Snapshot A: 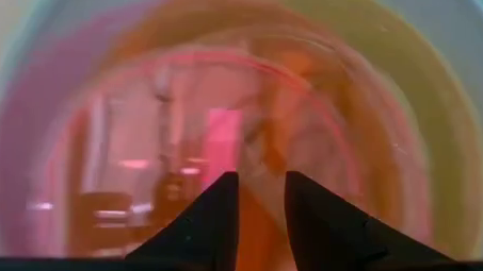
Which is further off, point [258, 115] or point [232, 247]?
Point [258, 115] lies farther out.

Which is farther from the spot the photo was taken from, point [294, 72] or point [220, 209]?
Point [294, 72] is further.

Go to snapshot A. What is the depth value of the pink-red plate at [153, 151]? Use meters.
It's roughly 0.137 m from the lens.

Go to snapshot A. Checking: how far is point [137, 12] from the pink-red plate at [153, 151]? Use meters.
About 0.076 m apart.

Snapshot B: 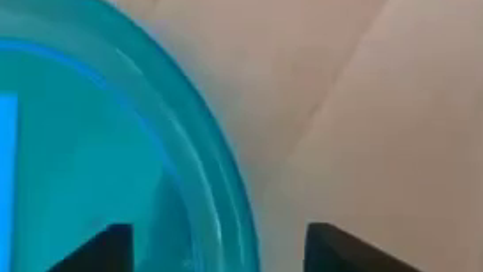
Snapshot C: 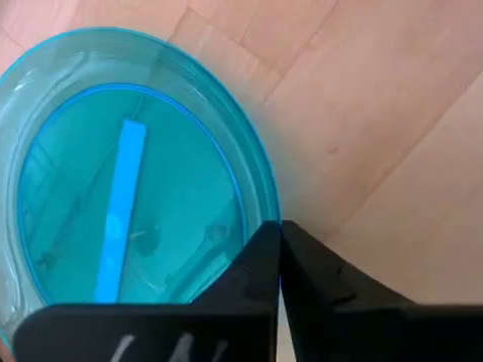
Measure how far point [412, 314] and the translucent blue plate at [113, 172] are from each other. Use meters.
The distance is about 0.126 m.

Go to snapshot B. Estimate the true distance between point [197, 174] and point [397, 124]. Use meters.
About 0.046 m apart.

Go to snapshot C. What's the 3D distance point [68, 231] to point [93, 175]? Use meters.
The distance is about 0.032 m.

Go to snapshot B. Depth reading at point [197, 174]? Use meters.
The depth is 0.137 m.

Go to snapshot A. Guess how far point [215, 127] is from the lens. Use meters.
I'd estimate 0.136 m.

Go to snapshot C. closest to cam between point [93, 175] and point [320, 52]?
Point [320, 52], by the look of it.

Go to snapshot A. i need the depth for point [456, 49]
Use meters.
That's 0.171 m.

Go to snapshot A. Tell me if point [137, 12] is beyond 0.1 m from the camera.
Yes

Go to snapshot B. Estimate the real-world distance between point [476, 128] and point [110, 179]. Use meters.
Just about 0.084 m.

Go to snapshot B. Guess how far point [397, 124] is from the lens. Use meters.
That's 0.132 m.

